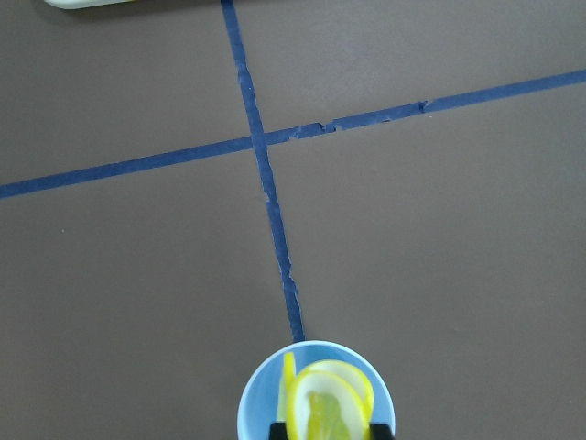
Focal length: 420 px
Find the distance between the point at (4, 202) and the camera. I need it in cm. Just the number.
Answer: 30.7
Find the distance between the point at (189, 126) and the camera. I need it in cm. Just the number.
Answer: 31.9
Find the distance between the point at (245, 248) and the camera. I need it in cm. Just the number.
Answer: 30.4
